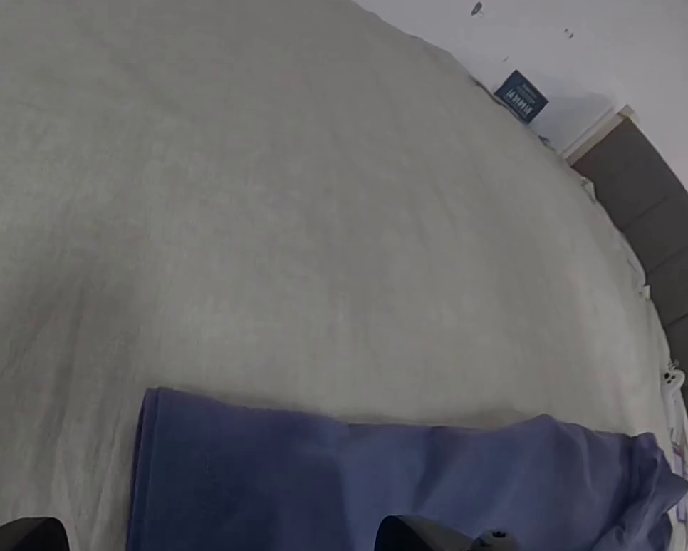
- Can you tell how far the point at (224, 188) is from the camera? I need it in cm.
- 20.1 centimeters.
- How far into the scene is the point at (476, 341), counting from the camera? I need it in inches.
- 10.9 inches.
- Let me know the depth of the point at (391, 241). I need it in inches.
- 10.5 inches.
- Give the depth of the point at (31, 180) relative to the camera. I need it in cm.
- 13.6 centimeters.
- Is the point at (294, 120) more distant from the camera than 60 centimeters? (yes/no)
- No.
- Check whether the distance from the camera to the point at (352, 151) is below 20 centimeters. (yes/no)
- No.
